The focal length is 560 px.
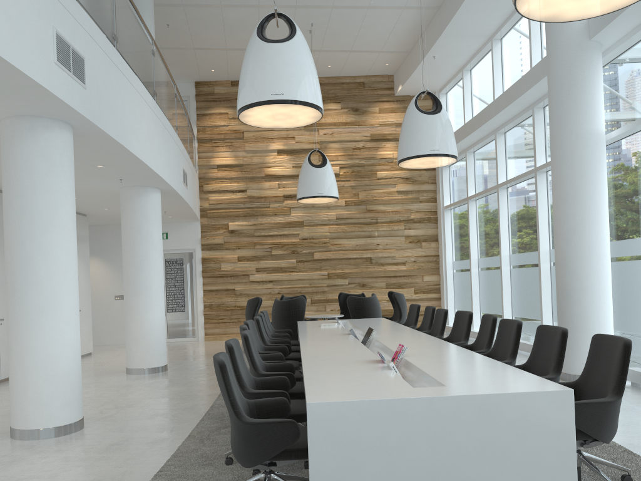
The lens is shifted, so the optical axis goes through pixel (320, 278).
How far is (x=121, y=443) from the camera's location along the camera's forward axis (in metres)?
5.07

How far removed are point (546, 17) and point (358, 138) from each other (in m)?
10.9

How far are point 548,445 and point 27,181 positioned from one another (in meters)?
4.99

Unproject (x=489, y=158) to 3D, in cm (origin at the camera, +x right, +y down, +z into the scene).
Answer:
(357, -255, 1176)

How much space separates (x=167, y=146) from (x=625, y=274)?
706 centimetres

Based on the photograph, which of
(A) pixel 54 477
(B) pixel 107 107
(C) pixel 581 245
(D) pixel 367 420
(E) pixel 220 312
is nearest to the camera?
(D) pixel 367 420

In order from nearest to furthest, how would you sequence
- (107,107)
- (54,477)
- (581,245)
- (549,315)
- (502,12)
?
1. (54,477)
2. (107,107)
3. (581,245)
4. (549,315)
5. (502,12)

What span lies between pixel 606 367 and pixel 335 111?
1196 centimetres

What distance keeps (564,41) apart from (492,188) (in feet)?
14.5

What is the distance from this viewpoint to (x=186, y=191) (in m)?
11.0

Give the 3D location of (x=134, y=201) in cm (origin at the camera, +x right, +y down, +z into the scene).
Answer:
(-305, -127, 911)

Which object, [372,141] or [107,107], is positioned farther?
[372,141]

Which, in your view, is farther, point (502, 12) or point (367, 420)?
point (502, 12)

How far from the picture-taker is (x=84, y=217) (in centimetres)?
1218

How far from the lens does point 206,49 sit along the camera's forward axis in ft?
40.7

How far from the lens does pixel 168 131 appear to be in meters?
9.21

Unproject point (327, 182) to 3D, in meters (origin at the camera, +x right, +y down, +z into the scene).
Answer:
(0.13, -1.93, 11.13)

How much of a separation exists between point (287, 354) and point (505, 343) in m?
2.74

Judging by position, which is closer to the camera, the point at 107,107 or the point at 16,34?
the point at 16,34

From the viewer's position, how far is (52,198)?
5.41m

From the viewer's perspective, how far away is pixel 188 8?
34.7 feet

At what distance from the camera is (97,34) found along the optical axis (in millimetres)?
5832

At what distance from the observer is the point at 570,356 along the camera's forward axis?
708cm
